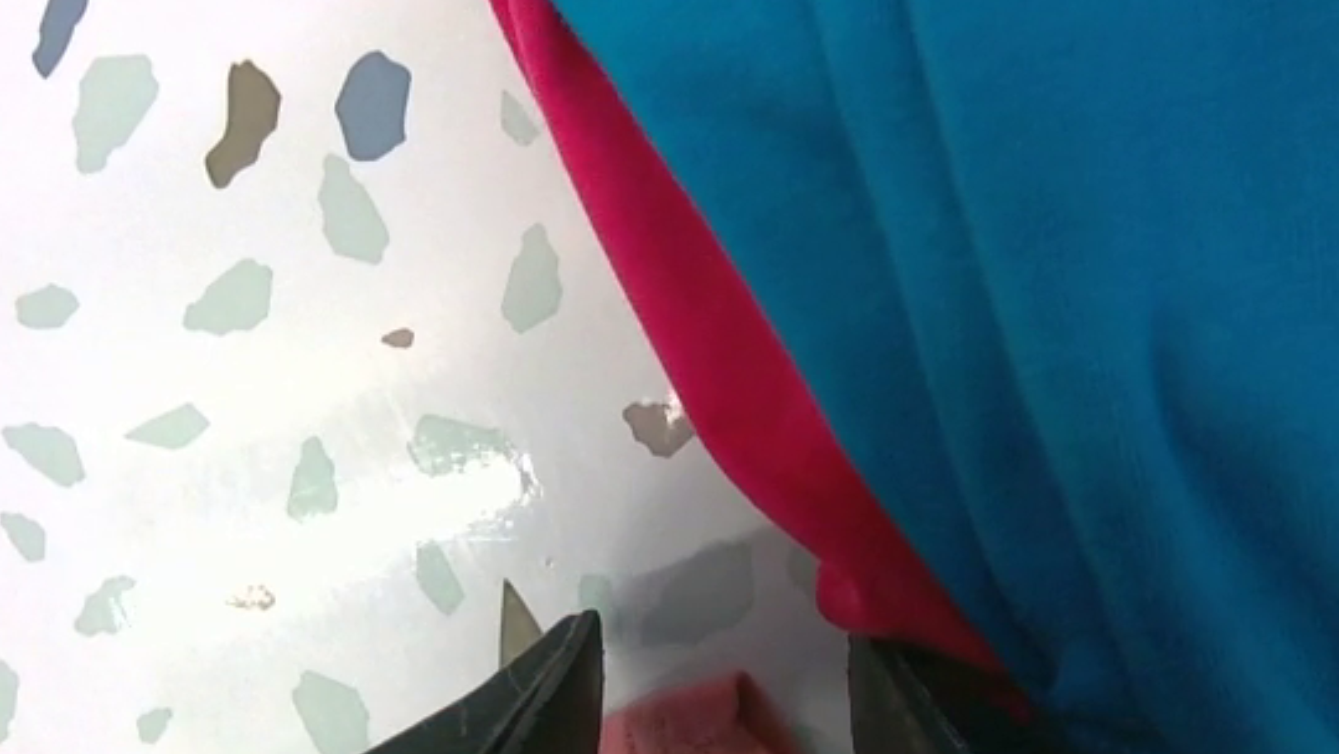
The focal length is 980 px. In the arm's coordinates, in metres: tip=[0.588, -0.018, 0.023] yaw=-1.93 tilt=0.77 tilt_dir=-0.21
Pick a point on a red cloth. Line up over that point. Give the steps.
Red cloth: pixel (747, 403)
Where the gripper would land: (728, 632)
Offset right in the image ≈ 0.007 m
Offset up in the image ≈ 0.037 m
Image right, in the arm's axes = (cos(yaw), sin(yaw)) = (cos(-1.93), sin(-1.93)) = (-0.352, -0.936)
Image up, in the arm's axes = (-sin(yaw), cos(yaw)) = (0.936, -0.352)
Move = offset right × image right + offset up × image up = 0.007 × (-0.352, -0.936) + 0.037 × (0.936, -0.352) = (0.032, -0.020) m
Goal = tip + move = (0.588, -0.018) + (0.032, -0.020) = (0.620, -0.038) m
Length of the move = √(0.032² + (-0.020)²) = 0.038 m
Lined up before the move (within 0.02 m)? 0.038 ≥ 0.02, so no
